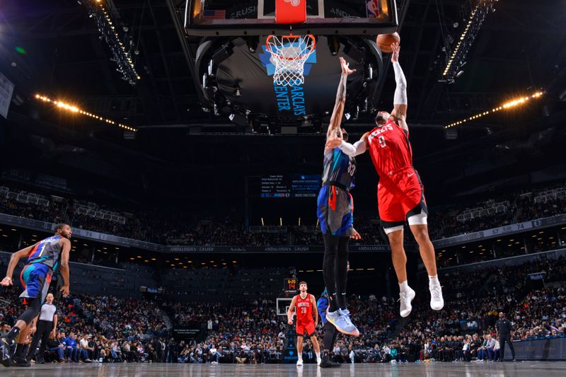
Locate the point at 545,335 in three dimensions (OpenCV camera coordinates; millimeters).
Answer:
(10153, 5700, 16516)

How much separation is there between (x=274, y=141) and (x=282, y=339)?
12.8 m

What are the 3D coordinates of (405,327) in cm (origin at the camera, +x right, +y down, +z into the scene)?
(825, 937, 2881)

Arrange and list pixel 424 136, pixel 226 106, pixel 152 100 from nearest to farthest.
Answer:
pixel 226 106 → pixel 152 100 → pixel 424 136

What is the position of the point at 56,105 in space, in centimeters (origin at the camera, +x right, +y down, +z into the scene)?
(-1263, -461, 2375)

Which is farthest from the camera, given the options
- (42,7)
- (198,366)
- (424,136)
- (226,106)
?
(424,136)

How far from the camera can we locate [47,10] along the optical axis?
19000mm

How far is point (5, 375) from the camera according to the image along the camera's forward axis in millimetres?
3902

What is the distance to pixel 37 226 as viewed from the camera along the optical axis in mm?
28219

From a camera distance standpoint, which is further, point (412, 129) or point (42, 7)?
point (412, 129)

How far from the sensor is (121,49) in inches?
704

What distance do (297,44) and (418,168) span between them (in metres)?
23.0

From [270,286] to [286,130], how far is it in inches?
806

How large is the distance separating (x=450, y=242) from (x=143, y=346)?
22436mm

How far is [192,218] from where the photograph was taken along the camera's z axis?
38.3 metres

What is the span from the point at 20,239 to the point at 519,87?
3361cm

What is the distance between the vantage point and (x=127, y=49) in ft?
60.1

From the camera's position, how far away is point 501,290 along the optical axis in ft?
93.0

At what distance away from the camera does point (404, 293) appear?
207 inches

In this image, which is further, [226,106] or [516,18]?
[516,18]

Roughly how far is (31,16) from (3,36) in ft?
5.50

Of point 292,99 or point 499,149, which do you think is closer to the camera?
point 292,99

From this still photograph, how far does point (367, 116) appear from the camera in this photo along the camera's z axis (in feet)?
88.3
